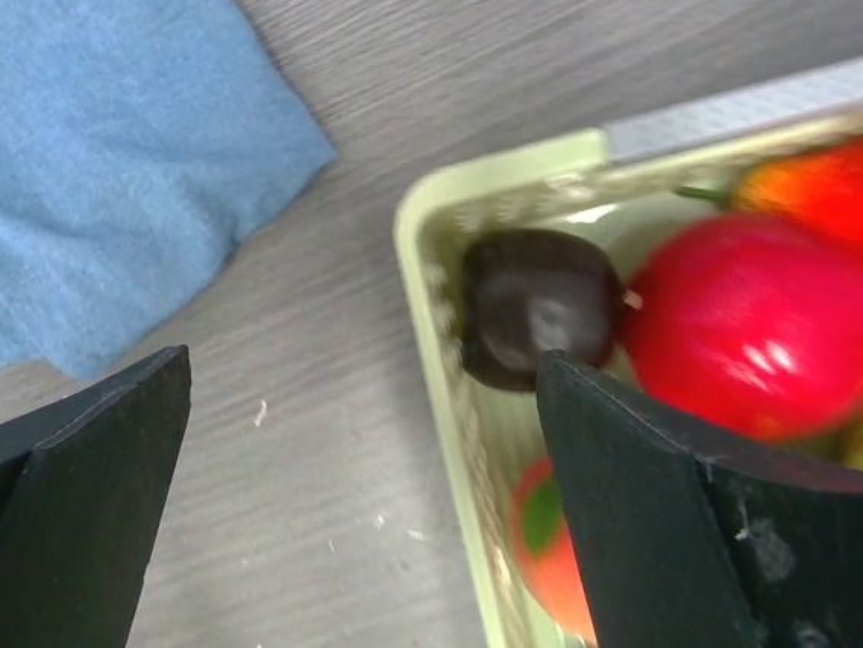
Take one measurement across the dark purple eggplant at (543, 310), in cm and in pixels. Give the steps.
Physical size ≈ 5.3 cm
Edges: (465, 308), (621, 312)
Size in the image = sqrt((621 - 465)^2 + (312 - 308)^2) = 156 px
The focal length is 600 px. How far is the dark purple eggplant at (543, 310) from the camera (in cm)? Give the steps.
Depth = focal length * physical size / size in the image = 600 * 5.3 / 156 = 20.4 cm
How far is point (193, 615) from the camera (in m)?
0.282
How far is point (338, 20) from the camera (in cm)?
26.7
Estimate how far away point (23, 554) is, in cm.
7.9
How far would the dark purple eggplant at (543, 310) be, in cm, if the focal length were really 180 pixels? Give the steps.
Depth = focal length * physical size / size in the image = 180 * 5.3 / 156 = 6.1 cm
